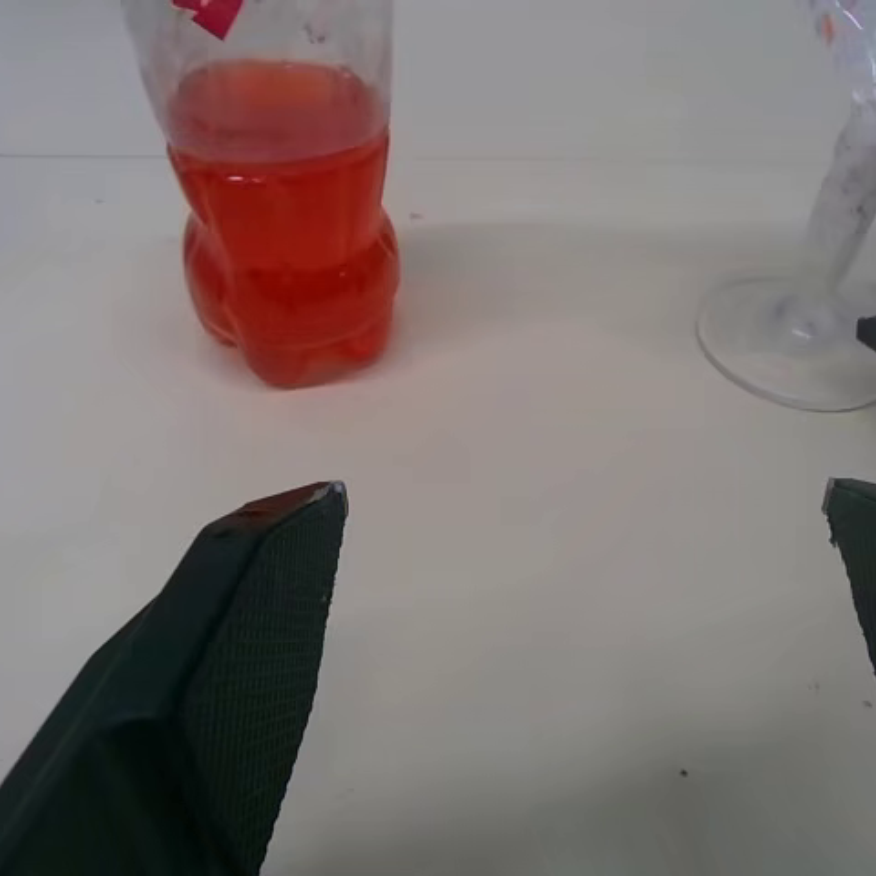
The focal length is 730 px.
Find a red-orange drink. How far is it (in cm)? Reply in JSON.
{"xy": [280, 141], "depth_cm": 16.2}
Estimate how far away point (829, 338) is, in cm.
25.4
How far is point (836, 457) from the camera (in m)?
0.214
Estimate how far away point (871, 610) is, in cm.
9.1
